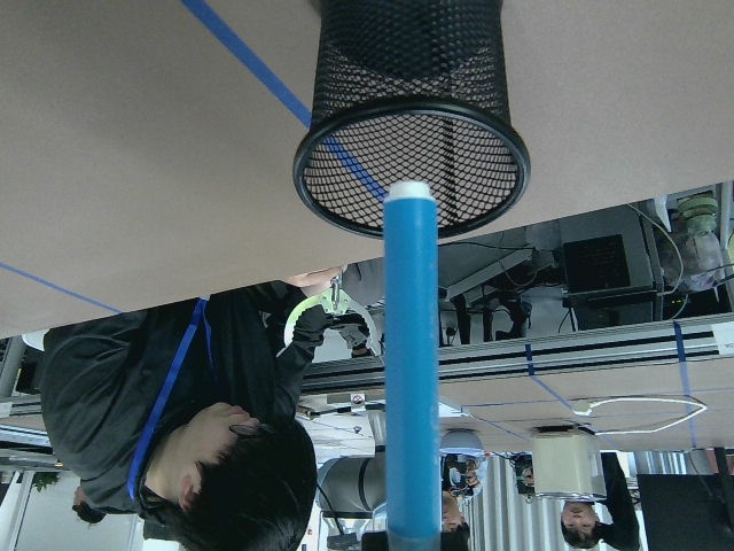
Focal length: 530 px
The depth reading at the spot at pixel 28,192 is 40.2 cm.
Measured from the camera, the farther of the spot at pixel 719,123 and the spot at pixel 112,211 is the spot at pixel 112,211.
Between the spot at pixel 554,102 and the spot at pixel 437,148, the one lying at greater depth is the spot at pixel 554,102.
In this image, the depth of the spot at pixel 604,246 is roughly 142.5 cm.
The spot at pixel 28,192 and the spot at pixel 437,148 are 33.1 cm apart.
